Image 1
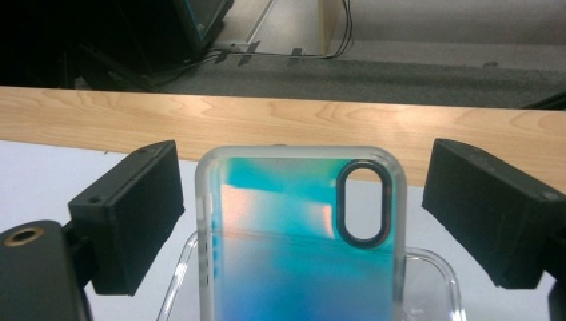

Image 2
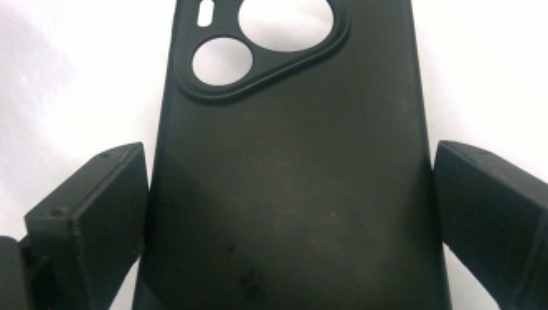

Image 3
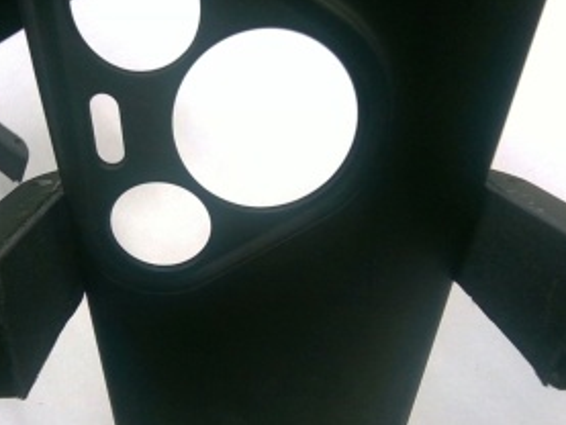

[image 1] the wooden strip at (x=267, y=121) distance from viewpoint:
29 centimetres
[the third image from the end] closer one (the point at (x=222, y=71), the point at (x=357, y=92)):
the point at (x=357, y=92)
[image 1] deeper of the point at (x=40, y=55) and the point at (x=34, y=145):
the point at (x=40, y=55)
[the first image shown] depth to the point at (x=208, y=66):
158 centimetres
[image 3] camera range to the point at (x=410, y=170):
8 centimetres
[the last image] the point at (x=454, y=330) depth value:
21 centimetres
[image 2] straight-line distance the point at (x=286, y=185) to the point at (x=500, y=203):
5 centimetres
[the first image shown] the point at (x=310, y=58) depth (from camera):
149 centimetres
